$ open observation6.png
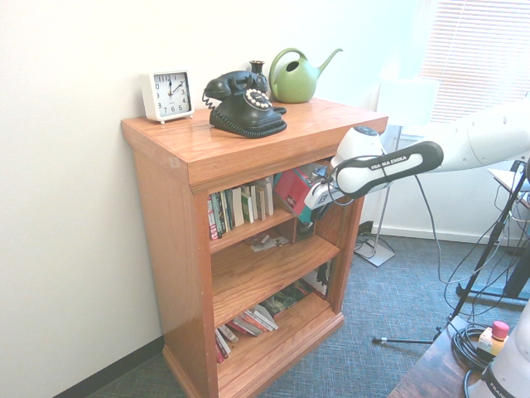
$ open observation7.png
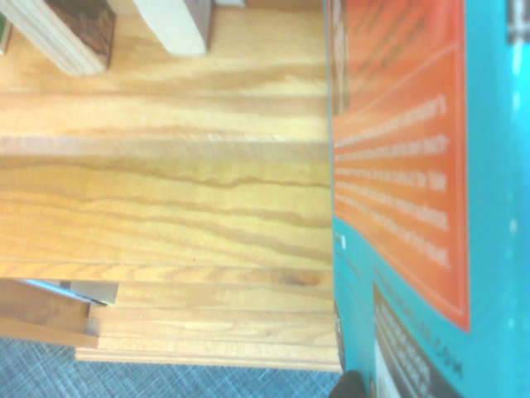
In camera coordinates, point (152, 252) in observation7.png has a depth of 509 mm.
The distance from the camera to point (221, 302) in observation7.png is 894 mm.
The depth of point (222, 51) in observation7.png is 156 mm.
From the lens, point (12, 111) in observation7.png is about 154 mm away.
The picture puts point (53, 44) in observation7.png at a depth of 147 mm.
